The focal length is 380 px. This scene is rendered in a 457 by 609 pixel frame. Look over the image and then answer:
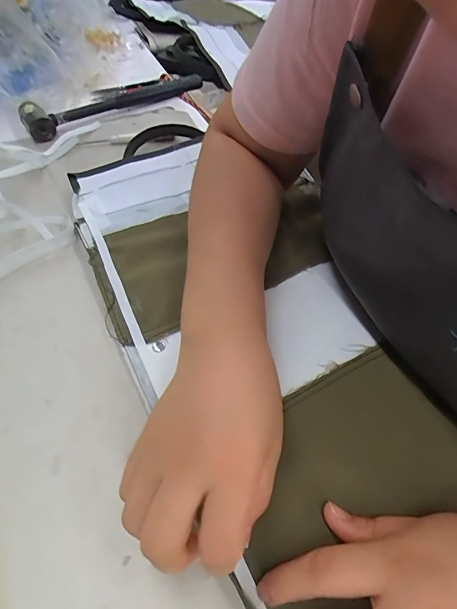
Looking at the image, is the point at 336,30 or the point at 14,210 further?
the point at 14,210

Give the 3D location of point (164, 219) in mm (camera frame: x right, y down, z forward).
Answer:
(-63, -84, 374)

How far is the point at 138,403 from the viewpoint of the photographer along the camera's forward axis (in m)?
0.276

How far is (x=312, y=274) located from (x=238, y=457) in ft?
0.616

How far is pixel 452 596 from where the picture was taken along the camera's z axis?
0.163 metres

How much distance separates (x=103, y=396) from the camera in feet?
0.915

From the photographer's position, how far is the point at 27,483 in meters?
0.244

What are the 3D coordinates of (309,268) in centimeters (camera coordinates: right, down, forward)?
(7.0, -3.1, 33.2)

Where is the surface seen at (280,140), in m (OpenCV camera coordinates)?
(0.039, -0.125, 0.289)

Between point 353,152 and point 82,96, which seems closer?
point 353,152

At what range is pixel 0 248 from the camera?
0.365m

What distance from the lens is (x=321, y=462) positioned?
238 mm

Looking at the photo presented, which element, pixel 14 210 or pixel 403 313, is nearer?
pixel 403 313

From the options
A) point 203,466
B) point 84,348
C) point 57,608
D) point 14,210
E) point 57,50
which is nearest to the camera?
point 203,466

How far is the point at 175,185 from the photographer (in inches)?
15.63

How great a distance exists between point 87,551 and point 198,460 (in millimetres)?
103

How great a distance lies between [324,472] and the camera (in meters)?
0.235

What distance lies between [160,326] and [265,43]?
22.4cm

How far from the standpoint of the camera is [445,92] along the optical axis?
7.29 inches

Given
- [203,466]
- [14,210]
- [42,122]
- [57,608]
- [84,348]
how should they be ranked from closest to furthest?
[203,466] → [57,608] → [84,348] → [14,210] → [42,122]

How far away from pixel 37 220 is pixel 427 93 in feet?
1.099

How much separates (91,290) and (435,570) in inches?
11.79

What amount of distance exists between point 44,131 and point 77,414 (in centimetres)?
36.1
